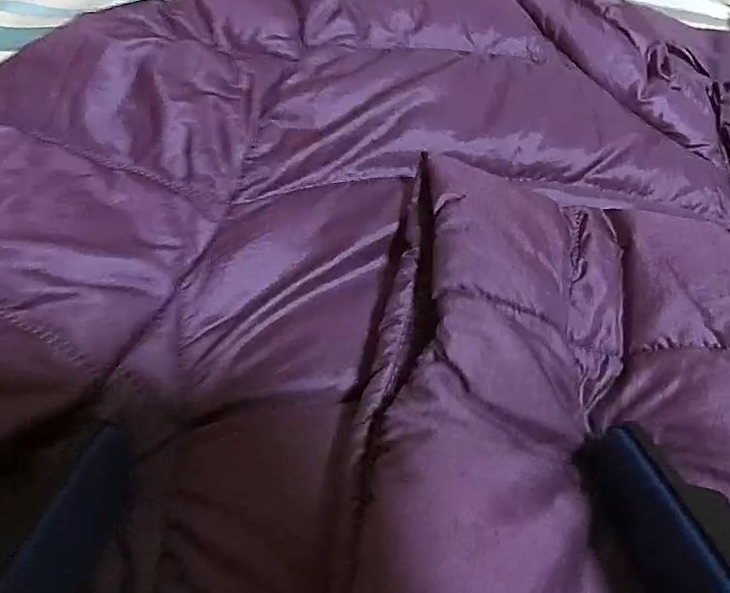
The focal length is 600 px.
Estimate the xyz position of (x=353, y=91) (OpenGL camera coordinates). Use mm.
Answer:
(-3, 57, -161)

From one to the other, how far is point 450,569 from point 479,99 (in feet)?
0.424

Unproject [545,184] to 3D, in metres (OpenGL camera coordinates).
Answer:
(0.049, 0.030, -0.156)

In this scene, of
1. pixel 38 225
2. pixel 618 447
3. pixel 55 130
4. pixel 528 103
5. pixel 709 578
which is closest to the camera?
pixel 709 578

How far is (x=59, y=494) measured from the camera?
7.9 cm

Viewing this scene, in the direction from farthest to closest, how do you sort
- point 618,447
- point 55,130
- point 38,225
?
point 55,130 → point 38,225 → point 618,447

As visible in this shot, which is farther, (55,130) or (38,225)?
(55,130)

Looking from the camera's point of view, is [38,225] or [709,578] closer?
[709,578]

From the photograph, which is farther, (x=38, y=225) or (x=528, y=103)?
(x=528, y=103)

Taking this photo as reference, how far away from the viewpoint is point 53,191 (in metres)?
0.129

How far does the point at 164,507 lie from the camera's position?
0.102m

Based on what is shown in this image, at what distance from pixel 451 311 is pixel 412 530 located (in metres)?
0.043

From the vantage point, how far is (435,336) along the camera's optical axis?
0.371 feet

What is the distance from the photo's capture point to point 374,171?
0.490ft

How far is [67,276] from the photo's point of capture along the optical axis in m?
0.116

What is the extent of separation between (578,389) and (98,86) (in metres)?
0.146

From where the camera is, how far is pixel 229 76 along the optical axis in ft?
0.517

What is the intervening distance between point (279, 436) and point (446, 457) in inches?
1.20

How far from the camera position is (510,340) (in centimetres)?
11.5

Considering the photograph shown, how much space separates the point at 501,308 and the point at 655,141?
0.098 m

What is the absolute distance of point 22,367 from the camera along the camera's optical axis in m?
0.103

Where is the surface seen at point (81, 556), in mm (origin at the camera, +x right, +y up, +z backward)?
(-44, -41, -82)

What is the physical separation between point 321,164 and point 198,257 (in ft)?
0.132
